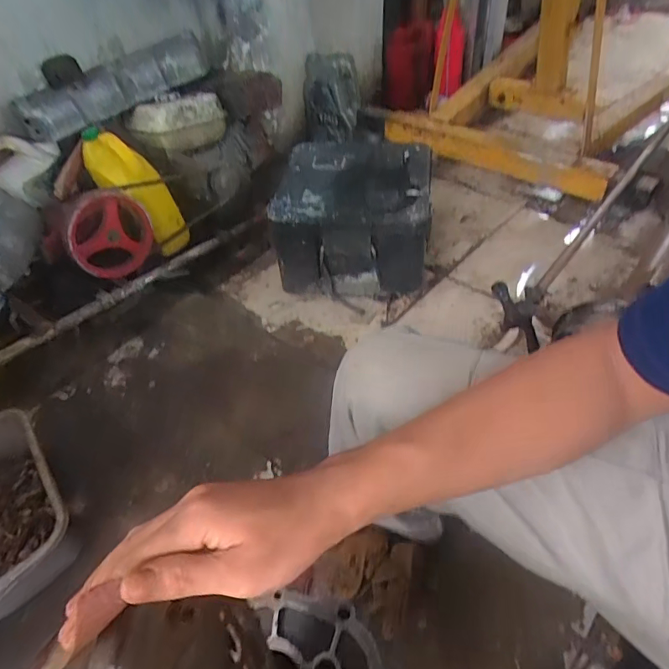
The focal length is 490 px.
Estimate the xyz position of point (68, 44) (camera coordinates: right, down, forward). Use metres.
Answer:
(-0.599, -0.652, 1.100)

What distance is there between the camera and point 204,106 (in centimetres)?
112.3

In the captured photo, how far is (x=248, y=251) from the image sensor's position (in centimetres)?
131.7

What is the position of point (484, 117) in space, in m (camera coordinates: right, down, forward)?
(0.496, -0.714, 1.609)

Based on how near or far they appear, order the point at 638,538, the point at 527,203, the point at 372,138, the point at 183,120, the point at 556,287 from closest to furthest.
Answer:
1. the point at 638,538
2. the point at 183,120
3. the point at 556,287
4. the point at 527,203
5. the point at 372,138

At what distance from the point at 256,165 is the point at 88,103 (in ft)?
1.296

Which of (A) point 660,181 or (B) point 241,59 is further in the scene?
(B) point 241,59

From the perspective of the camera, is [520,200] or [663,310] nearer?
[663,310]

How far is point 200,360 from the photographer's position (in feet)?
3.645

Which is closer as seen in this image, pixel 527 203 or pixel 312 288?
pixel 312 288

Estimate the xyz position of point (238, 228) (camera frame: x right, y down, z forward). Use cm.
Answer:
(-25.2, -27.8, 128.2)

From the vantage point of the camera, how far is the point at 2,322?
1.060 m

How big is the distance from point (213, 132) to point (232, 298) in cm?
40.0

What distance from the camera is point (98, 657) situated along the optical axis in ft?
0.768

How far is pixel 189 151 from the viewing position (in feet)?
3.772

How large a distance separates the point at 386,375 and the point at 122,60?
1020 mm

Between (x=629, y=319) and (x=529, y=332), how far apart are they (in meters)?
0.595

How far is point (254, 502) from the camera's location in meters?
0.275

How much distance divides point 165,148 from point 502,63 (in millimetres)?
1184

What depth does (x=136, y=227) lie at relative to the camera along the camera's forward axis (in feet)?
3.444

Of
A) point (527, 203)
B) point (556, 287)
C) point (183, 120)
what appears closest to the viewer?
point (183, 120)

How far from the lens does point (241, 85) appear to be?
1091 millimetres

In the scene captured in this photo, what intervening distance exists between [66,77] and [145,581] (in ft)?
3.644
